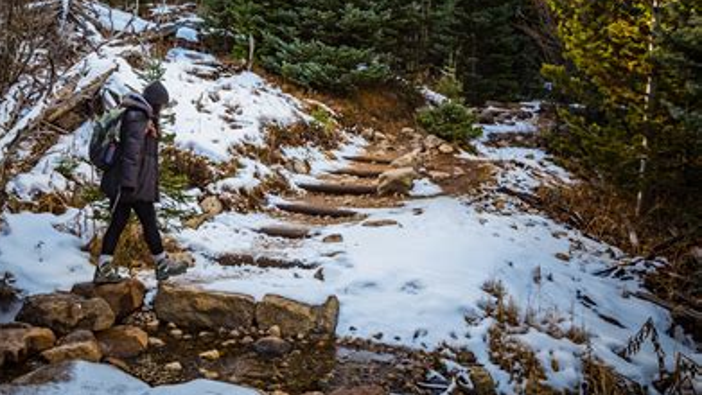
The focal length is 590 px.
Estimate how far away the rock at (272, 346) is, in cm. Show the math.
Edge pixels: (253, 346), (290, 346)
Real span ≈ 31.9 cm
Span in the image = 290 − 253 = 37 px
Distance = focal length × real span / span in the image = 590 × 31.9 / 37 = 508.7 cm
